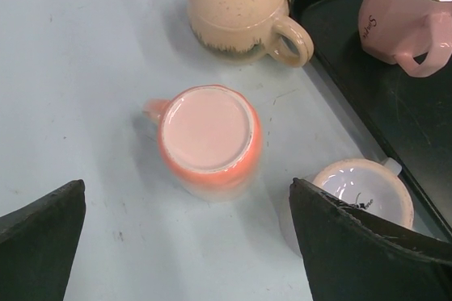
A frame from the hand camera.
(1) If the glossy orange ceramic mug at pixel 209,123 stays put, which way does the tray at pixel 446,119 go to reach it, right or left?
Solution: left
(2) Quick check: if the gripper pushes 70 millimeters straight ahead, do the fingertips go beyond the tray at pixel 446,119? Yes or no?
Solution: no
